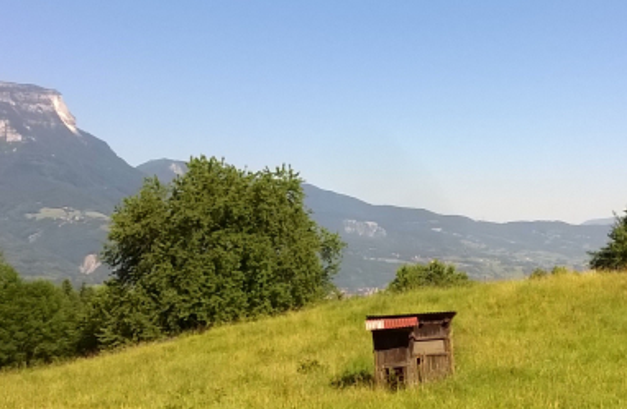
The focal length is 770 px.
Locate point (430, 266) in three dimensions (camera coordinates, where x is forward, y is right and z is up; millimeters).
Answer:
(77187, 11070, -6074)

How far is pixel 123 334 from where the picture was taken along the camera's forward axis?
4665 centimetres

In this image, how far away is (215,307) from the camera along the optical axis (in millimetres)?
44728

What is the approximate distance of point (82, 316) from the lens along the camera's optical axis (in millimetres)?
60368

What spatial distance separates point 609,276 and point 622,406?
14.7 m

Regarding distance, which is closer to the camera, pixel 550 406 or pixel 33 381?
pixel 550 406

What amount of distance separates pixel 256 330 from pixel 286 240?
71.9ft

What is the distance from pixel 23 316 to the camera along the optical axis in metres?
64.3

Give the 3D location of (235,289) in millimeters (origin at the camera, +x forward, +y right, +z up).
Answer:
(45131, -4625, -5024)

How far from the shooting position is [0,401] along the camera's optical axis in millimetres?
17123

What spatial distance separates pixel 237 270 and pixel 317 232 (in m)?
8.73

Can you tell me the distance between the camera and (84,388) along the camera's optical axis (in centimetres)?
1960

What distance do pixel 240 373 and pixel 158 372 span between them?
3.18m

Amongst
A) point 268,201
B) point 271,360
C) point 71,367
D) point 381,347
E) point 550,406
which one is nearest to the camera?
point 550,406

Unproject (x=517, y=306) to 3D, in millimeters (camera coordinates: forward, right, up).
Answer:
(24958, 6178, -3147)

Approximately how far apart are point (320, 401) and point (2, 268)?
57.6m

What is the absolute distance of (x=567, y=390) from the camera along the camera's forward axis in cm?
1492

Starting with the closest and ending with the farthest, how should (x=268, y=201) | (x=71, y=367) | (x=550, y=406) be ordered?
(x=550, y=406) → (x=71, y=367) → (x=268, y=201)

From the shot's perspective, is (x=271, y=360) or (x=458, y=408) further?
(x=271, y=360)

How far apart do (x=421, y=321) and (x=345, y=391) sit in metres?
2.23

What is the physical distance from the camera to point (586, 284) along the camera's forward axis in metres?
26.2

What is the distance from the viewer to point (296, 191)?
50.6 m

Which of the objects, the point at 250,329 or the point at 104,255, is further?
the point at 104,255
